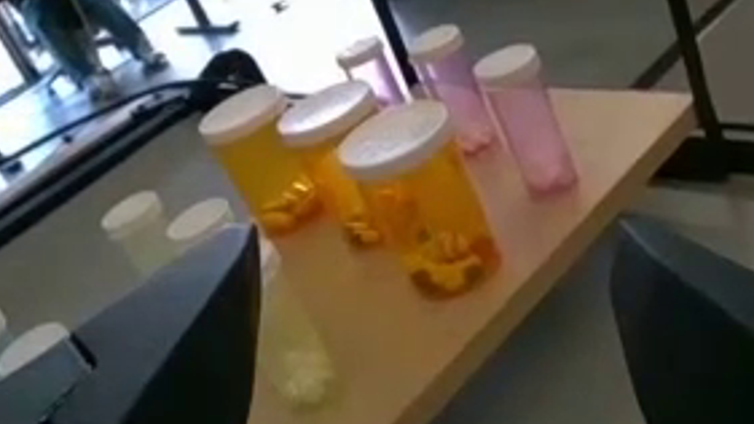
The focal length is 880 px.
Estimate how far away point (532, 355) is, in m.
0.35
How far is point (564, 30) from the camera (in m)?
2.90
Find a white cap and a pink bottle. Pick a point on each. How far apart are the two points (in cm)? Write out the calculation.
White cap: pixel (406, 135), depth: about 32.2 cm
Pink bottle: pixel (505, 73), depth: about 34.6 cm
Gap in the image plane: about 4.7 cm
Depth gap = 34.6 - 32.2 = 2.4 cm
Straight-line distance = sqrt(gap in the image plane^2 + depth gap^2) = sqrt(4.7^2 + 2.4^2) = 5.3 cm
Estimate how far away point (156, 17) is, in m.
3.77
